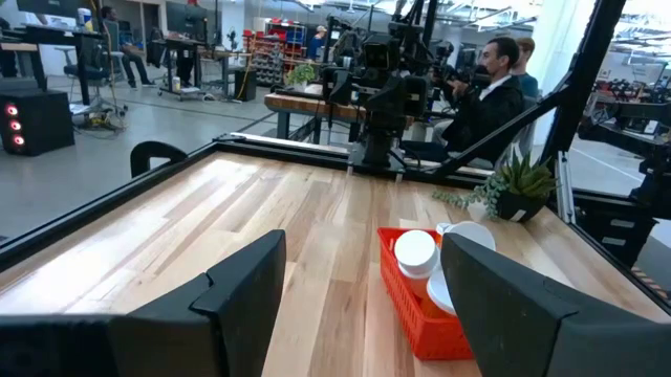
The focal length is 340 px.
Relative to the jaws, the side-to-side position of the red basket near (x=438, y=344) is 7 cm right.
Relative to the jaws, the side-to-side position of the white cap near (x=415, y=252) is 6 cm right.
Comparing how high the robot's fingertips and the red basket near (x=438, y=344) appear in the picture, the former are higher.
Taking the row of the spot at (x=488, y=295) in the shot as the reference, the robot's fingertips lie above it.
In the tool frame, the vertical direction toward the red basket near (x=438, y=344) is down.
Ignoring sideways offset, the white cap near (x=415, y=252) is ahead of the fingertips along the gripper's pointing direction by 17 cm.
